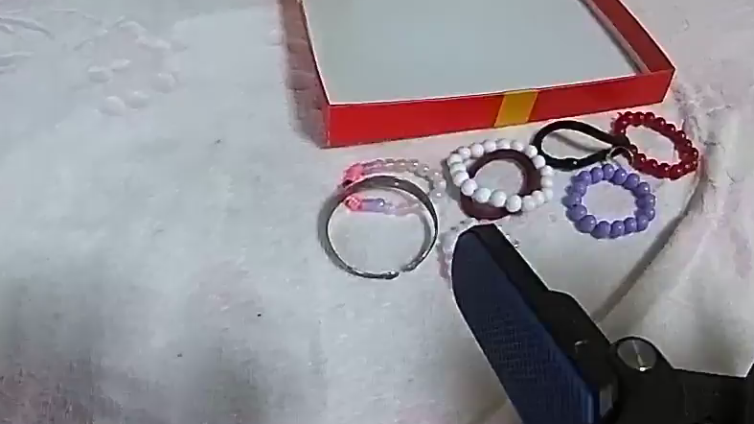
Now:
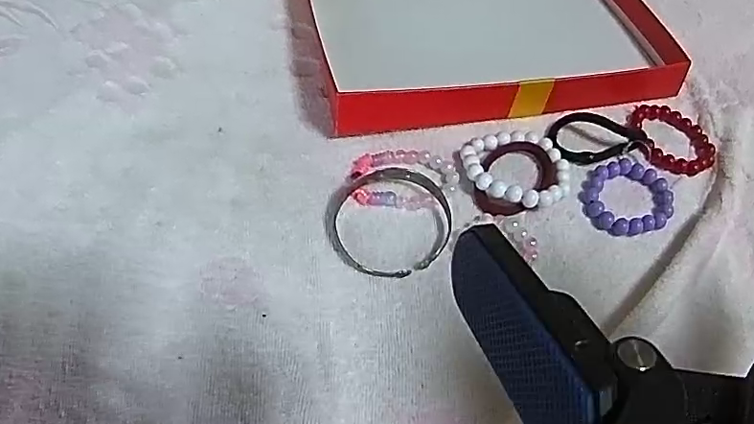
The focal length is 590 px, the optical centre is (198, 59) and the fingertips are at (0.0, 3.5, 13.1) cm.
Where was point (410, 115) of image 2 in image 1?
[400, 125]
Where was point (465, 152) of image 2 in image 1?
[452, 159]
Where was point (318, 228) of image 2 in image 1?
[310, 233]
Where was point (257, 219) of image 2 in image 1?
[251, 225]
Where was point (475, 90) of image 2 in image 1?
[463, 100]
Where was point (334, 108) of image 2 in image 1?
[327, 120]
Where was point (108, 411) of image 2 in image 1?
[112, 406]
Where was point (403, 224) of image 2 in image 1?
[391, 228]
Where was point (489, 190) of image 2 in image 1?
[474, 195]
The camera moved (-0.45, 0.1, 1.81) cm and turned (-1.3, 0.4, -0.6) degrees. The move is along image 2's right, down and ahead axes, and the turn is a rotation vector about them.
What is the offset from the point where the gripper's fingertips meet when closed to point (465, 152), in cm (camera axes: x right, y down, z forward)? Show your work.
Match in image 1: (452, 159)
Lens distortion: too large to triangulate
Depth by eye ≈ 31.0 cm
Right of the camera ≈ 15.2 cm
Down from the camera ≈ 5.3 cm
Offset = (right, down, depth) − fingertips = (15.2, 5.3, 31.0) − (0.0, 3.5, 13.1) = (15.2, 1.8, 17.9) cm
Would closing now pinch that exact spot? no
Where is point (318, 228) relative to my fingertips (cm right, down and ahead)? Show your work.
Match in image 1: (310, 233)
Lens distortion: small
Corrected for the turn = (310, 233) rotated by (1.3, -0.4, 0.6) degrees = (303, 219)
Disparity in x = 303 − 318 = -15 px
Pixels from centre = 303 − 198 = 105 px
Depth = (focal length × move right − pixels from centre × move ahead) ÷ disparity = (590 × (-0.45) − 105 × 1.81) ÷ (-15) = (-265.5 − 190.05) ÷ (-15) = -455.55 ÷ (-15) = 30.4 cm
Right of the camera ≈ 6.5 cm
Down from the camera ≈ 9.1 cm
Offset = (right, down, depth) − fingertips = (6.5, 9.1, 30.4) − (0.0, 3.5, 13.1) = (6.5, 5.6, 17.3) cm
Would closing now pinch that exact spot? no
